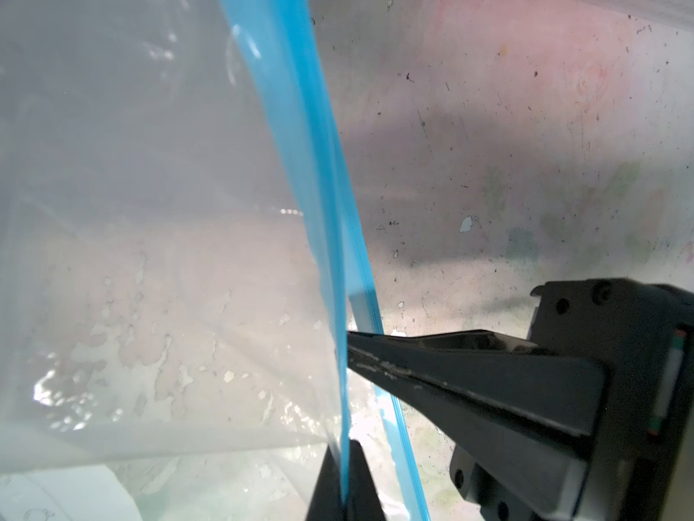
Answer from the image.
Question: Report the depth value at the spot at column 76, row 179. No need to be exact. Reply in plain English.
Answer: The spot at column 76, row 179 sits 14 centimetres from the camera.

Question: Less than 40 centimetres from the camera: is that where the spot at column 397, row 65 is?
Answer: yes

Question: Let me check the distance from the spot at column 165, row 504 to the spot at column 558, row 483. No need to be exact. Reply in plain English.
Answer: The real-world distance between the spot at column 165, row 504 and the spot at column 558, row 483 is approximately 23 centimetres.

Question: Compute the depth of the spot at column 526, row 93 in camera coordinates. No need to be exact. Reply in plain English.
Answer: Looking through the camera, the spot at column 526, row 93 is about 22 centimetres away.

